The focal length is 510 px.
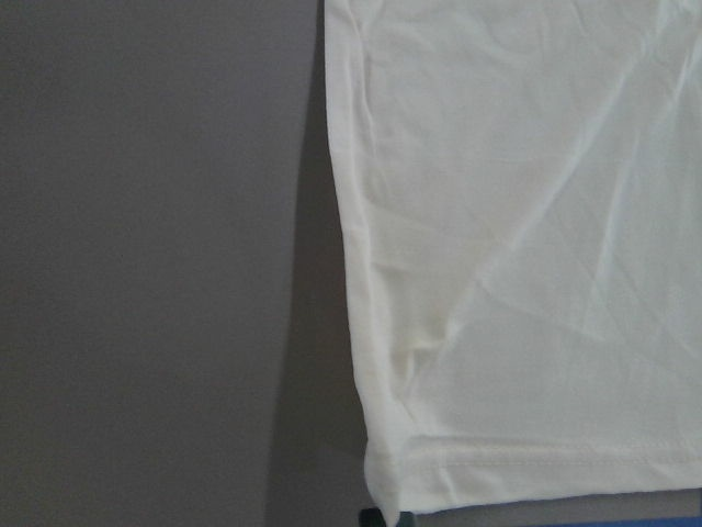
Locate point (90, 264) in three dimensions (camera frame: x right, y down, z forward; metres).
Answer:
(-0.089, -0.001, 0.174)

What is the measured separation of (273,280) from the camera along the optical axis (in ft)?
0.619

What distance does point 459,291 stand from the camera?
205 mm

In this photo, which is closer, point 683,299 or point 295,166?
point 295,166

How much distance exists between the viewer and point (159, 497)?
0.175 metres

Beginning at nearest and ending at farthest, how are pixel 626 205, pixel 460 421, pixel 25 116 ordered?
pixel 25 116 < pixel 460 421 < pixel 626 205

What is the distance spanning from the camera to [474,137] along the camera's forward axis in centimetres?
21.0

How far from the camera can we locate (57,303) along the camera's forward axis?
17.1cm

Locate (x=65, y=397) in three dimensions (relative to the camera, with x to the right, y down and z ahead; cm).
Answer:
(-9.6, 4.4, 17.0)

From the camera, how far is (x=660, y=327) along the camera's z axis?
22.8cm

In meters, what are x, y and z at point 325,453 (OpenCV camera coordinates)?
(-0.010, 0.070, 0.190)

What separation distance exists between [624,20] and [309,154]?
151 millimetres

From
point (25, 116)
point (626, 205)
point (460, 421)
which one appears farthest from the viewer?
point (626, 205)

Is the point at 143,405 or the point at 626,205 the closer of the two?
the point at 143,405

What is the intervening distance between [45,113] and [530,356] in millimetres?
203

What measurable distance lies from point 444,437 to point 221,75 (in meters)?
0.162

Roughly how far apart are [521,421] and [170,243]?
0.154m

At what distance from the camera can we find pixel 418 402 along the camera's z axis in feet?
0.650

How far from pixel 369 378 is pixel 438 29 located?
14.1cm

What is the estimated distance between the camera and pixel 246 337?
0.185m

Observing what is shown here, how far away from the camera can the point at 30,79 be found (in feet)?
0.566

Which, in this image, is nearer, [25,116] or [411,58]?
[25,116]

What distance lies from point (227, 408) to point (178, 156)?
92 millimetres
